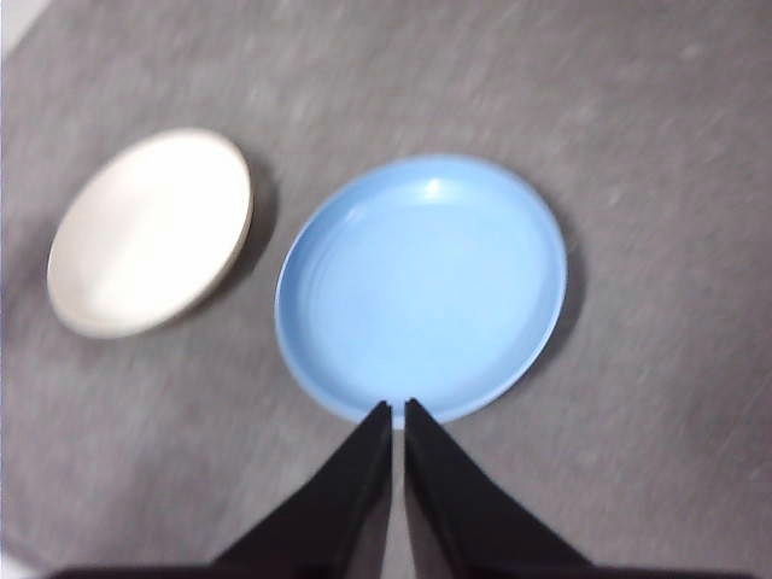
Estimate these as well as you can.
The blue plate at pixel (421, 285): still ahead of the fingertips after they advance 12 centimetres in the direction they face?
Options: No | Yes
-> Yes
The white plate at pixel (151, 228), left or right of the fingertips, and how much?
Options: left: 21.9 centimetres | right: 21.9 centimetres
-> left: 21.9 centimetres
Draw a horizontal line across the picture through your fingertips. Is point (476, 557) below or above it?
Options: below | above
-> below
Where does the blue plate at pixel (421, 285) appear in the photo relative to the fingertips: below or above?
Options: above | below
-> above
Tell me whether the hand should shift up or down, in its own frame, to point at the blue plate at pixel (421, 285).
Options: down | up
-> down
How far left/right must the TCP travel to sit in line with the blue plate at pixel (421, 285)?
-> right: 1.8 centimetres
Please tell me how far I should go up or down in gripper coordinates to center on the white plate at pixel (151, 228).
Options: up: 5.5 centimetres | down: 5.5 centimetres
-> down: 5.5 centimetres
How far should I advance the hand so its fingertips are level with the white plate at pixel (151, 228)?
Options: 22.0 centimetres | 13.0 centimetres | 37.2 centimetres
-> 37.2 centimetres
